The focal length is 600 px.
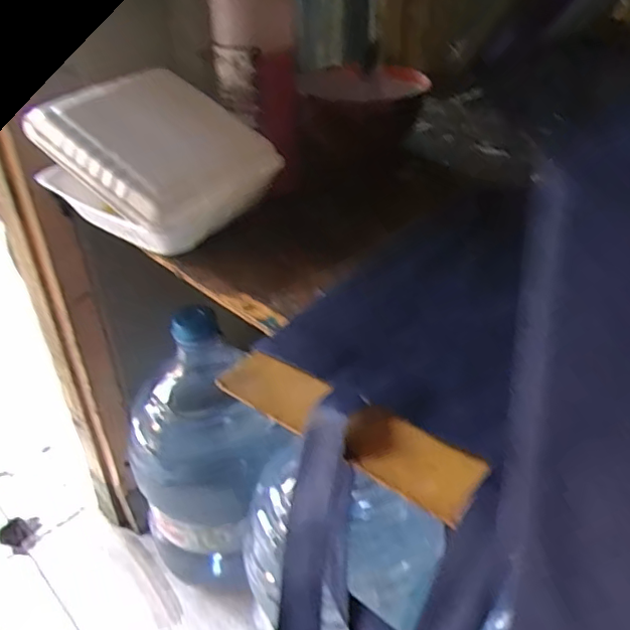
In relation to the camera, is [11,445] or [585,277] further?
[11,445]

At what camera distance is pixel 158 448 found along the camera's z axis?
32.31 inches

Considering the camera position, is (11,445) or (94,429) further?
(11,445)

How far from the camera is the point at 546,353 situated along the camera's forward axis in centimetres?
19.6

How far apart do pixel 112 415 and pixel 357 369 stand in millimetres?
610

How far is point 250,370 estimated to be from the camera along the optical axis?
418 mm

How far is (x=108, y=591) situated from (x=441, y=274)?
2.680 ft

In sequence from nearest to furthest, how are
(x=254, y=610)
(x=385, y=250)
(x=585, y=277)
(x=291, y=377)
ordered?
(x=585, y=277) → (x=291, y=377) → (x=385, y=250) → (x=254, y=610)

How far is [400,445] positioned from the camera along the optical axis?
350 mm

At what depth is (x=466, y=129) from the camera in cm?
83.7

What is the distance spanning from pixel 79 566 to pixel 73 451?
0.896 ft

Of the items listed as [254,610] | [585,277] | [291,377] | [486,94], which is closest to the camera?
[585,277]

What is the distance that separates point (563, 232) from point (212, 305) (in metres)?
0.62

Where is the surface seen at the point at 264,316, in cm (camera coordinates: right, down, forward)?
(-4.1, 0.1, 47.8)

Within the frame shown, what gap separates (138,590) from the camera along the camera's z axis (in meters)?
0.98

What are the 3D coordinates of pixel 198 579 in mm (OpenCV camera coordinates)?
(-189, 429, 968)

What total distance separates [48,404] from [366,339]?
1.05m

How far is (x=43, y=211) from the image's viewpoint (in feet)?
2.31

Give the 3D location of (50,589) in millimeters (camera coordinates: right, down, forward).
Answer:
(-448, 465, 1011)

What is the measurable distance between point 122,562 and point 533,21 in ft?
3.77

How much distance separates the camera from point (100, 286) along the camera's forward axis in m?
0.79

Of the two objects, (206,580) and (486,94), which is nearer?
(206,580)

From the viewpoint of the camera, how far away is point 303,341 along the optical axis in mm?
442
